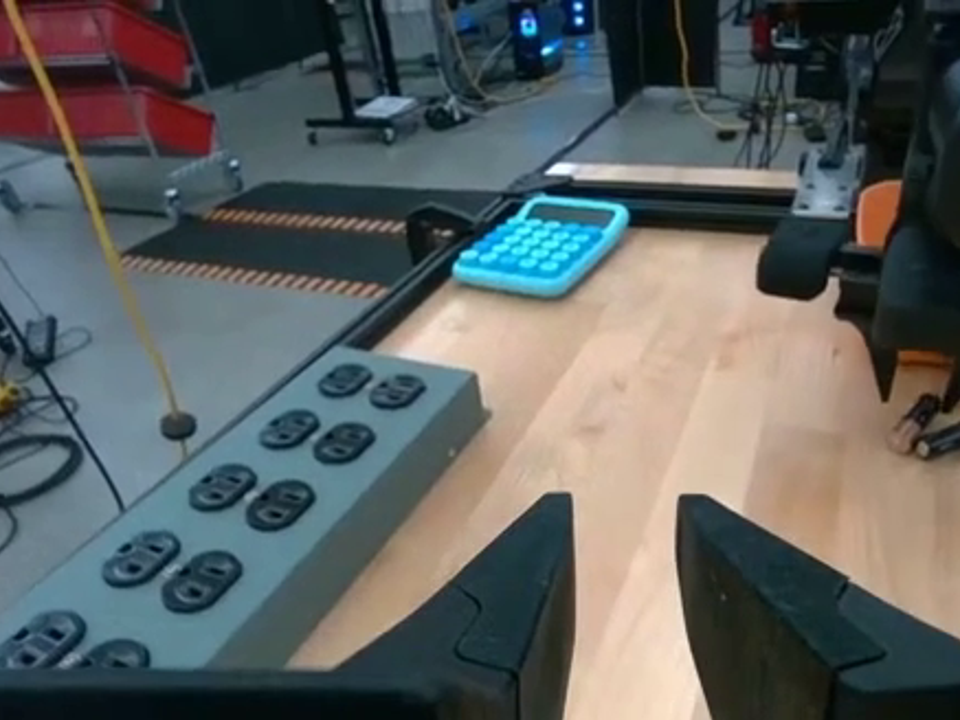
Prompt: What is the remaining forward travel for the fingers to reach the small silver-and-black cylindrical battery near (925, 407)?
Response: 29.3 centimetres.

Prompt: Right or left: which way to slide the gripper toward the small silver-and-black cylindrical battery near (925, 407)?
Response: Right.

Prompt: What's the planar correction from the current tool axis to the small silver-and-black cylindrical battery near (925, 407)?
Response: Right: 19.5 centimetres and down: 8.9 centimetres.

